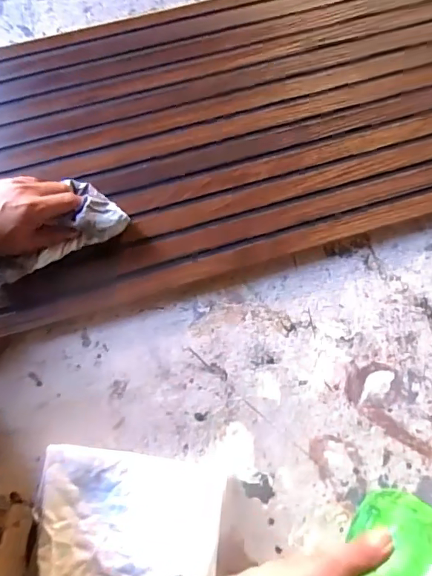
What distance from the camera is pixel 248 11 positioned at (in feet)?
2.003

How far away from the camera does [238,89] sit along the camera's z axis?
1.885 ft

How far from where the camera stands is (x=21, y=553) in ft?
1.469

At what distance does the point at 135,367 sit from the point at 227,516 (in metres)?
0.163

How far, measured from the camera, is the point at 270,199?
1.756 ft

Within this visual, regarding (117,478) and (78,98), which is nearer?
(117,478)

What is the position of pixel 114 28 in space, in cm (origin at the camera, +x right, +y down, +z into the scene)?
(-13.4, -34.3, 59.5)

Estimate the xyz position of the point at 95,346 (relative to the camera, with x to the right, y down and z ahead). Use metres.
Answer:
(-0.127, 0.060, 0.496)

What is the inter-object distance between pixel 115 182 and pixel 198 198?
0.096 metres

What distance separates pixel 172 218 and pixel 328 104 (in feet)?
0.794

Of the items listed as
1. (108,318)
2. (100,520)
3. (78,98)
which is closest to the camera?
(100,520)

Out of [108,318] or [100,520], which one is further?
[108,318]

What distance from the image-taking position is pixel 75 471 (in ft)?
1.428

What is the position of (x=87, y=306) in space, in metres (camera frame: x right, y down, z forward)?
(-0.135, 0.018, 0.495)

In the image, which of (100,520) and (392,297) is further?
(392,297)

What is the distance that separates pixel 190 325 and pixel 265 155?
21.7 cm

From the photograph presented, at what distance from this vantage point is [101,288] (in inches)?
19.68

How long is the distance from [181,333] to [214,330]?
0.116ft

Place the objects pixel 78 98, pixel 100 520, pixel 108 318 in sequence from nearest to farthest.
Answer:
1. pixel 100 520
2. pixel 108 318
3. pixel 78 98

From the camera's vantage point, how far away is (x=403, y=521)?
40.8 cm

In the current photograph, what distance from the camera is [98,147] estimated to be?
21.27 inches

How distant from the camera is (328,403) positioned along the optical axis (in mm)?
491

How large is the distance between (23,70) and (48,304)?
30.0 cm
